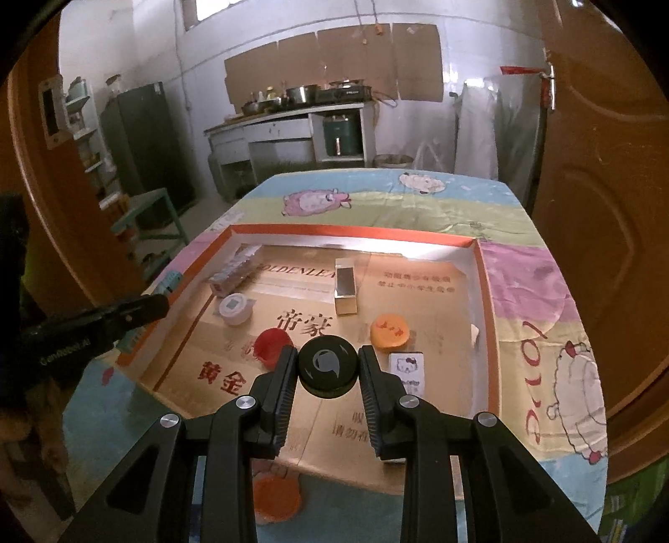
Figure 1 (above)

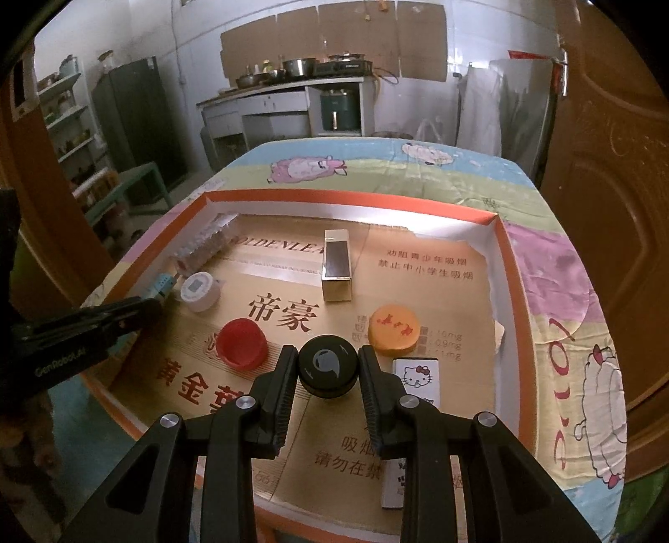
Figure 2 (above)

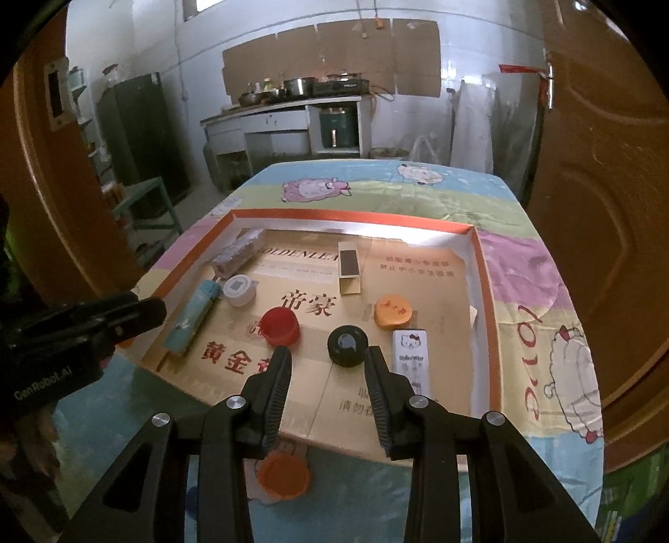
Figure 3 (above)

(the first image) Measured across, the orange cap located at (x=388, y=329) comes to 30 mm.
